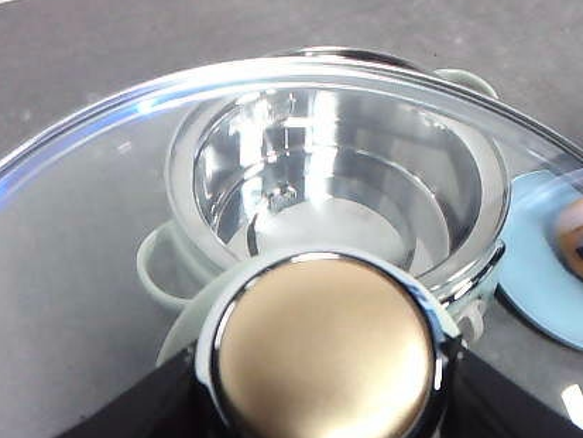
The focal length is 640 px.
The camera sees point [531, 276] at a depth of 53.6 cm.
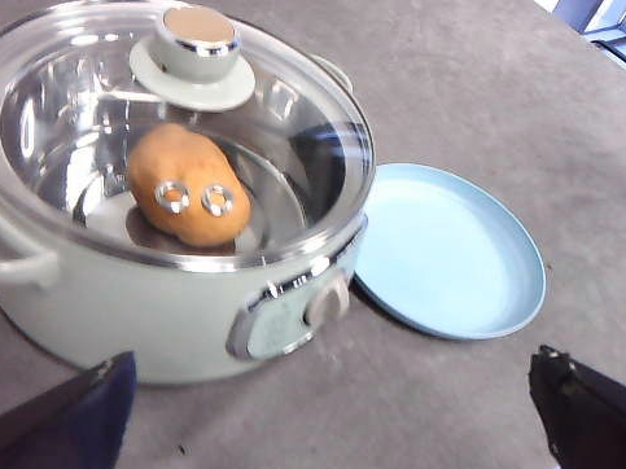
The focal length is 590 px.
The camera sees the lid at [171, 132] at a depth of 40.3 cm.
